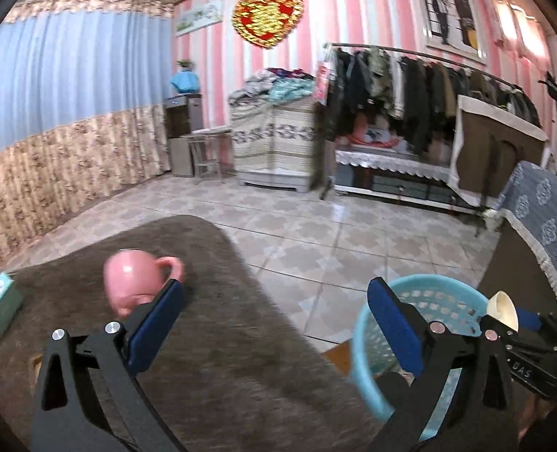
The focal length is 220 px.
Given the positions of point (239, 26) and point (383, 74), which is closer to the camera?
point (383, 74)

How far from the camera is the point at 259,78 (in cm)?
169.6

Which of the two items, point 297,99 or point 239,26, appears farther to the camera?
point 239,26

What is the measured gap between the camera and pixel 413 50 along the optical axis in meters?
1.318

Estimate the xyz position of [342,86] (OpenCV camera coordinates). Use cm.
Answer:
(47.3, -101.1, 136.7)

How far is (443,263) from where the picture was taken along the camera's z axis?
40.71 inches

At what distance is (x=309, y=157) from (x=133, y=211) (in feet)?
5.308

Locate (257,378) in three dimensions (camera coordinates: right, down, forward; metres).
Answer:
(-0.018, 0.141, 0.172)

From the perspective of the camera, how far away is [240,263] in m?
0.387

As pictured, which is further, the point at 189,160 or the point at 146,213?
the point at 189,160

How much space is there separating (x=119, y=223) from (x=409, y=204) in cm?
245.9

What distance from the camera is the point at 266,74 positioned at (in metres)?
1.754

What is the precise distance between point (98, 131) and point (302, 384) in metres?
2.688

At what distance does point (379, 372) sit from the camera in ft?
1.129

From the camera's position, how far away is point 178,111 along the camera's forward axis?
225.2 centimetres

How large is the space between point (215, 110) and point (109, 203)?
5.373 feet

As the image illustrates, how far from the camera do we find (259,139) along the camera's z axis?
1849mm

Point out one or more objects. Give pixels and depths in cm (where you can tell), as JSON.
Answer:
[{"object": "brown rug-covered table", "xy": [216, 336], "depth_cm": 20.9}, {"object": "green box", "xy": [1, 308]}, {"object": "pink pig-shaped mug", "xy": [136, 283], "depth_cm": 20.4}]
